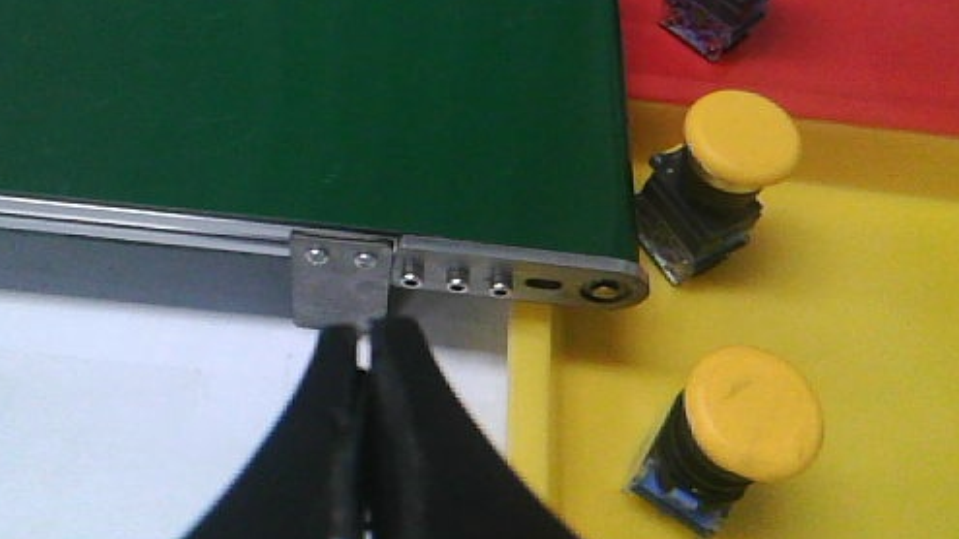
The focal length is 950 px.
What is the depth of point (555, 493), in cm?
31.5
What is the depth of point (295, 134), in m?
0.317
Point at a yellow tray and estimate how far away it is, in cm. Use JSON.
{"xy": [861, 280], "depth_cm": 37.2}
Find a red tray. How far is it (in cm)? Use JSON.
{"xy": [872, 37], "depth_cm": 44.4}
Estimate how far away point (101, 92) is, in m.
0.323
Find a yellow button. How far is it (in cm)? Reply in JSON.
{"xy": [752, 412], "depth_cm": 26.5}
